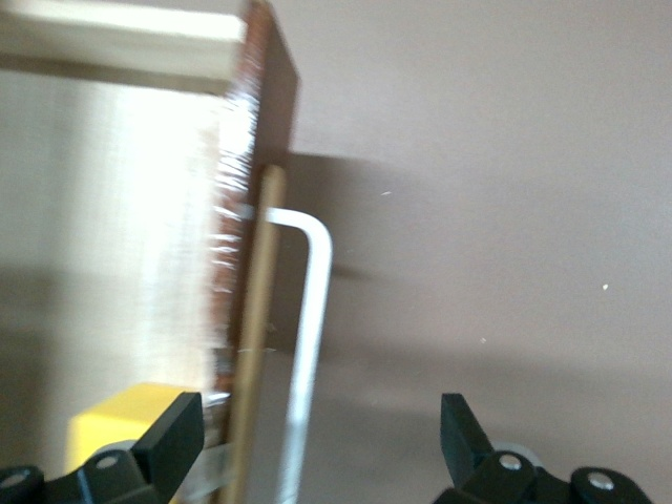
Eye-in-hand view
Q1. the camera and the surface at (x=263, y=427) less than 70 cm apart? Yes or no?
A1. yes

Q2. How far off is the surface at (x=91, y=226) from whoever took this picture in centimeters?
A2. It's about 26.4 cm away.

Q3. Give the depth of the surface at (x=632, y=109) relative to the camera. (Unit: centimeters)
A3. Somewhere near 31.1 cm.

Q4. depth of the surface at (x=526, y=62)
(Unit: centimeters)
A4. 32.0 cm.

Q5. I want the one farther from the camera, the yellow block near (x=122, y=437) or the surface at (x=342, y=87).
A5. The surface at (x=342, y=87) lies farther out.

